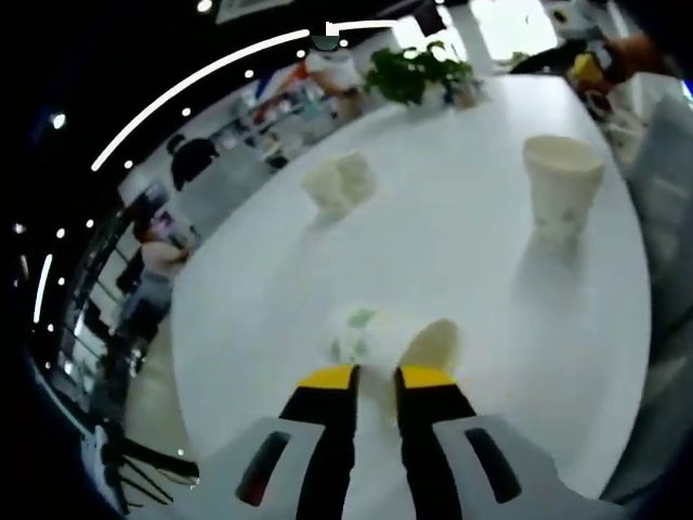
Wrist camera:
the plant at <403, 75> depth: 21.6 in.
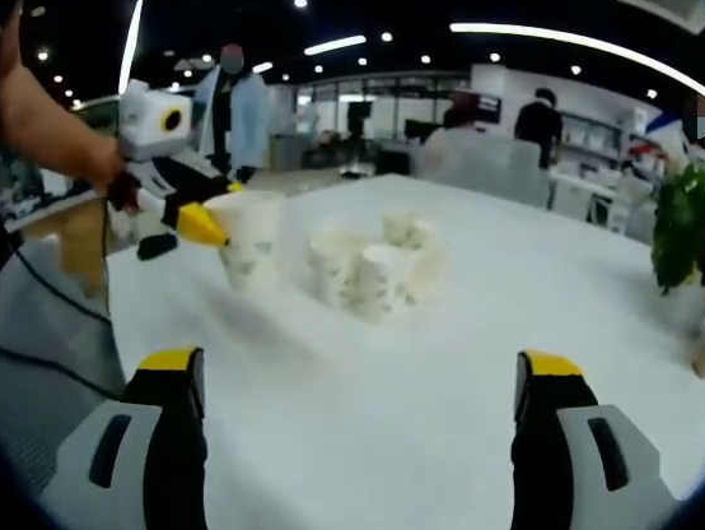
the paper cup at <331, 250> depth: 13.0 in.
